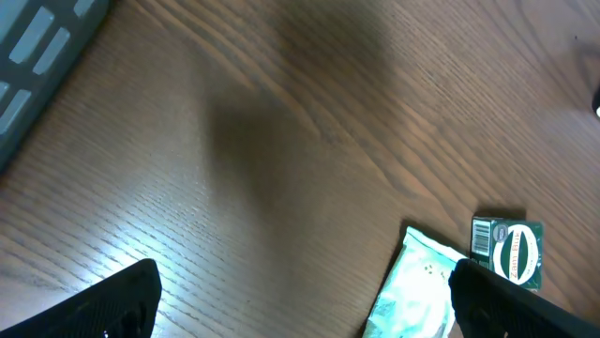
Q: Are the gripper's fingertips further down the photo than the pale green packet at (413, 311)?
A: No.
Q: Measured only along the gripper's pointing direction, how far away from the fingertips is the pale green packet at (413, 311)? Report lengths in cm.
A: Something like 9.5 cm.
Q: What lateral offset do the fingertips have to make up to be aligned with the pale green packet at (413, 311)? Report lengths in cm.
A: Roughly 8.9 cm right for the pale green packet at (413, 311).
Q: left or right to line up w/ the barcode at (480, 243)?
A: From what I can see, right.
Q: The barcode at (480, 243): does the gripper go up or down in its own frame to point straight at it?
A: To aim directly at the barcode at (480, 243), the end effector must shift, in its own frame, down.
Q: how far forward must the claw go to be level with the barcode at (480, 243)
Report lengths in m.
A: Around 0.150 m to go.
